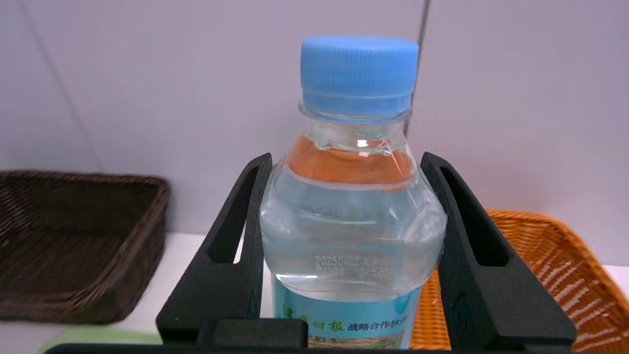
Please report the distance between the lens and the spot at pixel [71, 183].
Its depth is about 17.6 in.

Please tell me the depth of the spot at pixel [576, 203] as seen from the camera.
15.8 in, roughly.

Would the spot at pixel [24, 253] be farther from the viewpoint than the spot at pixel [222, 33]?
yes

Measure how far the spot at pixel [427, 118] and the spot at pixel [97, 30] are from each other.
About 14.9 in, straight-line.

Can you tell how much farther the camera is from the spot at pixel [98, 148] than from the spot at pixel [97, 30]?
It's 3.5 in farther away.

